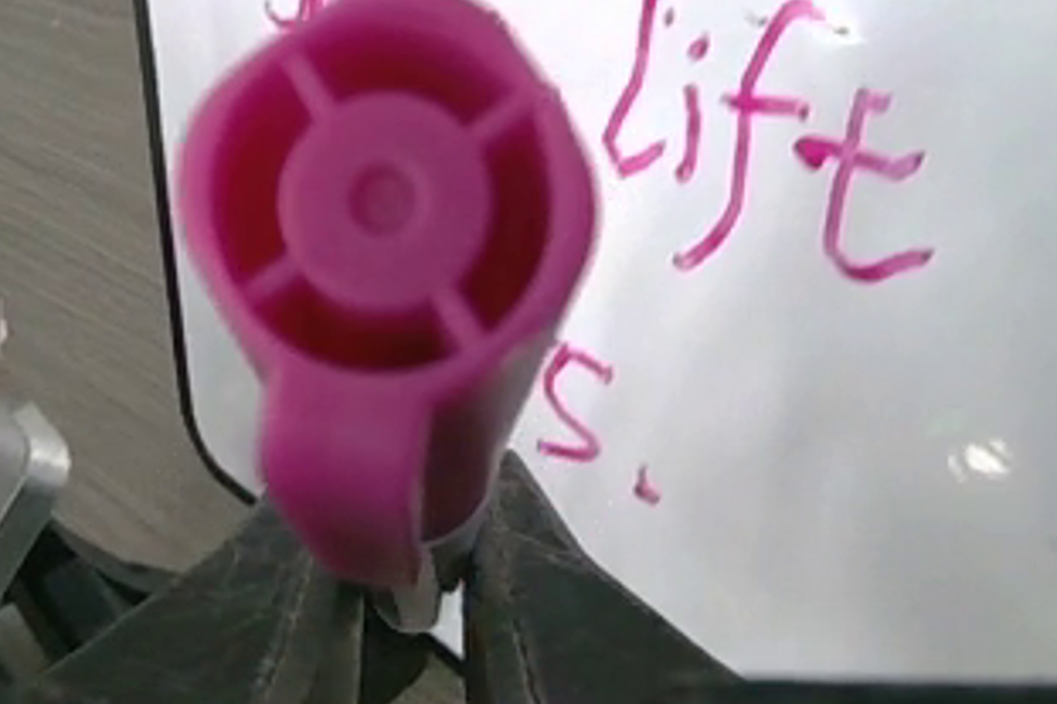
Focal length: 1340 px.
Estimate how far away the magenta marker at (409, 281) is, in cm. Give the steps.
True span ≈ 1.8 cm
Edge pixels: (235, 335), (595, 224)
Span in pixels = sqrt((595 - 235)^2 + (335 - 224)^2) = 377 px
Depth = focal length * true span / span in pixels = 1340 * 1.8 / 377 = 6.4 cm
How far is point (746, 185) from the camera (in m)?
0.20
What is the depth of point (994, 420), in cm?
18.1
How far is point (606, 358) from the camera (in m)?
0.23
